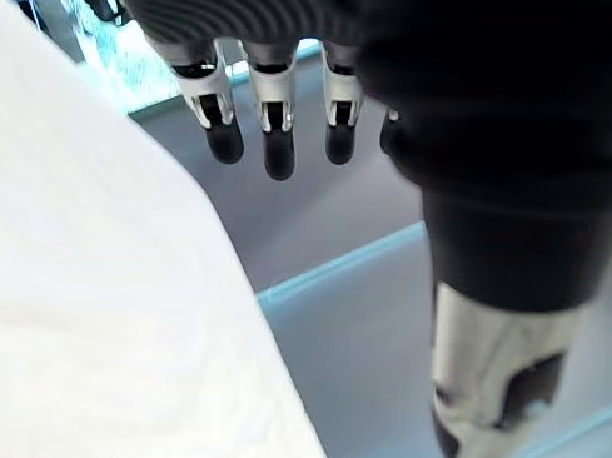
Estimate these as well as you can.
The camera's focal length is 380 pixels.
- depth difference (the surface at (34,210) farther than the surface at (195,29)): 4.6 inches
